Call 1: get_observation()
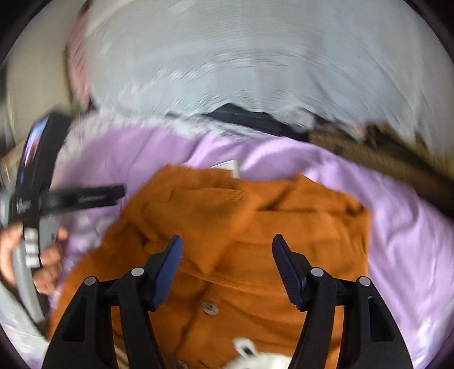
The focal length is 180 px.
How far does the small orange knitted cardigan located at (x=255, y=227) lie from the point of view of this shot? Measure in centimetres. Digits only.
19.3
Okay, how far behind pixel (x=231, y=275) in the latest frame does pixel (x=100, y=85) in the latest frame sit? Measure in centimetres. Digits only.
42.3
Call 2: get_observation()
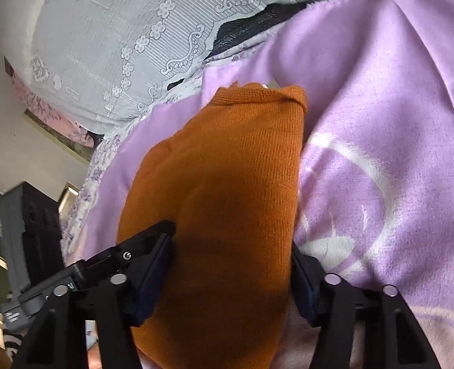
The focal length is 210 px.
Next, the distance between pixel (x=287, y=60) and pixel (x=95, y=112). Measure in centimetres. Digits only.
80.7
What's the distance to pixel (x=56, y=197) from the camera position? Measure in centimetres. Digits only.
125.1
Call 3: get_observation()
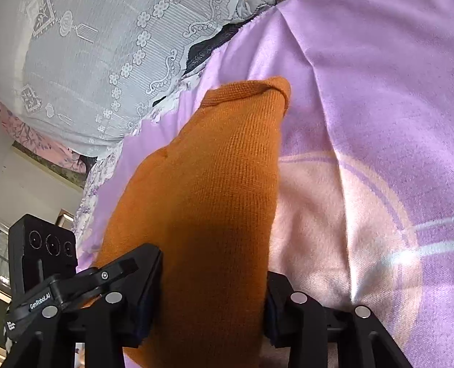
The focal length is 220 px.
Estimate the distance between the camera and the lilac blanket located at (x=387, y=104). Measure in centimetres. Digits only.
10.0
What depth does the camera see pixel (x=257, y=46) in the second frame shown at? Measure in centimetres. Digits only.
23.0
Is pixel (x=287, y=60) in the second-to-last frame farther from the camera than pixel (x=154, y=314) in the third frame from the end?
Yes.
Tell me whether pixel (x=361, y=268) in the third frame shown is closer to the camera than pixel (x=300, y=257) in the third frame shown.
Yes.
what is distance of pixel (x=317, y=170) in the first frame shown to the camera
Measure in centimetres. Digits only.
23.9
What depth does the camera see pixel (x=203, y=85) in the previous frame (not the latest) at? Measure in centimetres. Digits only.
23.5
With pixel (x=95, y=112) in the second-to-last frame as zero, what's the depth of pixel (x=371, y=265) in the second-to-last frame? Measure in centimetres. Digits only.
-62.3
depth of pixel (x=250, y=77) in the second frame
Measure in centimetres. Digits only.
19.5
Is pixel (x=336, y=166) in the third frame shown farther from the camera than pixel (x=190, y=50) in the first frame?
No.
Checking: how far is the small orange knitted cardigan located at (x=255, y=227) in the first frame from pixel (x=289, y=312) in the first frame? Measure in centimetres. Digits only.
10.1
